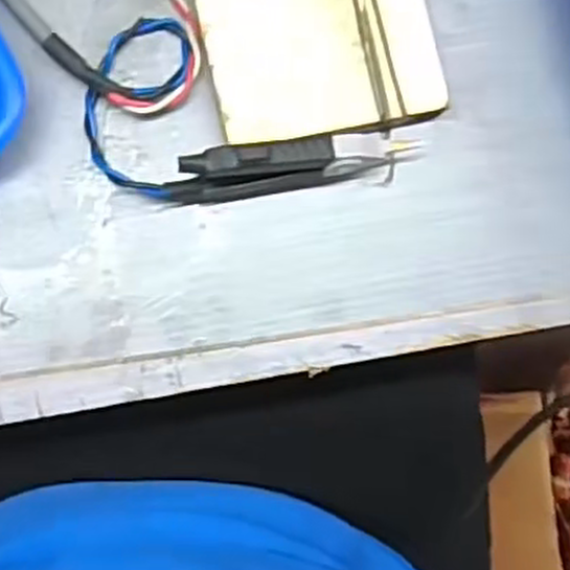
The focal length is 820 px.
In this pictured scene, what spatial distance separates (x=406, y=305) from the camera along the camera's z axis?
348 millimetres

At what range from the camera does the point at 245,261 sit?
34.6 cm

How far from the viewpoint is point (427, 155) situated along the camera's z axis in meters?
0.351

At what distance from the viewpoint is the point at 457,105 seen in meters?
0.359

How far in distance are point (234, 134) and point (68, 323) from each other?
0.340 feet

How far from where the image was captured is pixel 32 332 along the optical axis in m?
0.337

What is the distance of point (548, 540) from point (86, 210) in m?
0.751

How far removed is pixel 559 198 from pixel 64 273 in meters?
0.209

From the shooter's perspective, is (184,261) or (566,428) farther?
(566,428)

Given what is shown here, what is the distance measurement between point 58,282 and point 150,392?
5.9cm

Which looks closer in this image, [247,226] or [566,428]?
[247,226]

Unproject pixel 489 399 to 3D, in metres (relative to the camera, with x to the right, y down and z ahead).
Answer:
(0.220, 0.119, 0.958)

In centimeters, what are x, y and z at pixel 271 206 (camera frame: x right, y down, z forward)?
(-0.6, -3.3, 34.7)

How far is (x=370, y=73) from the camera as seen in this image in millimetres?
333

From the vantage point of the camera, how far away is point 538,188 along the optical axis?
356 millimetres

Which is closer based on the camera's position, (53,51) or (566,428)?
(53,51)

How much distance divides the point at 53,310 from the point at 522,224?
197 mm

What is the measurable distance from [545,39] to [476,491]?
27.4cm

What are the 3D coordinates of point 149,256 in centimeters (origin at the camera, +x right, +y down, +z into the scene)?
(-5.7, -1.2, 34.2)

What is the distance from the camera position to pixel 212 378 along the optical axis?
345 mm

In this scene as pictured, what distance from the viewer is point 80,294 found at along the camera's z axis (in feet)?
1.114
